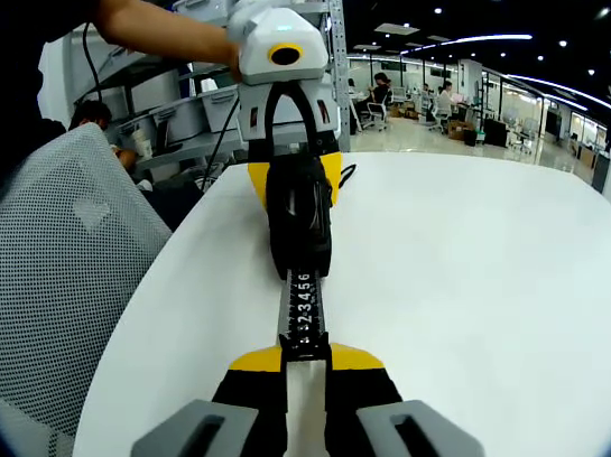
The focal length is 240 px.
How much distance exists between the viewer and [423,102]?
4.47 metres

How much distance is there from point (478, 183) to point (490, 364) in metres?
0.33

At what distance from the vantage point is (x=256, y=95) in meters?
0.20

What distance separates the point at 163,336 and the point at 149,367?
1.17 inches

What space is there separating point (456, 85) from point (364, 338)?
6.75 meters

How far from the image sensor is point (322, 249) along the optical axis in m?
0.16

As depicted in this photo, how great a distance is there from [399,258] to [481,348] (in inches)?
4.29

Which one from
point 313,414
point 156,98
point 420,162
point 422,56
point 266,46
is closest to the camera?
point 313,414

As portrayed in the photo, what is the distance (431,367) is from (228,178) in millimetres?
412

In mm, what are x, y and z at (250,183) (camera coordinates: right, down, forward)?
(-90, -75, 379)

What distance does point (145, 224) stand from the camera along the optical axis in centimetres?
25.2

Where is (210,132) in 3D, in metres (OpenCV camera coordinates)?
(-0.532, -0.537, 1.172)

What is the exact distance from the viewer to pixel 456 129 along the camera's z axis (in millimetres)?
3451

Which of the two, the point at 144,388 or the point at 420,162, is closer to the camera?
the point at 144,388

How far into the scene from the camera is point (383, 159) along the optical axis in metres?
0.42

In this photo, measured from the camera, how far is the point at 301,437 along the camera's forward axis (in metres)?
0.09

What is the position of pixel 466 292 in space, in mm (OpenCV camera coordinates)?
(131, 51, 154)

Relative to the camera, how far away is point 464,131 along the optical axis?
336.9 cm

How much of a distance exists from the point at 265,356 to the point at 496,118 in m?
5.70

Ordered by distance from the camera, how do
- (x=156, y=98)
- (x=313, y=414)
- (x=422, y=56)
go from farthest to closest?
1. (x=422, y=56)
2. (x=156, y=98)
3. (x=313, y=414)

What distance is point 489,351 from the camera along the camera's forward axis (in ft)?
0.35

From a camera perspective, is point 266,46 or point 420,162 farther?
point 420,162

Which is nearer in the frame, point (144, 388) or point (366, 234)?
point (144, 388)
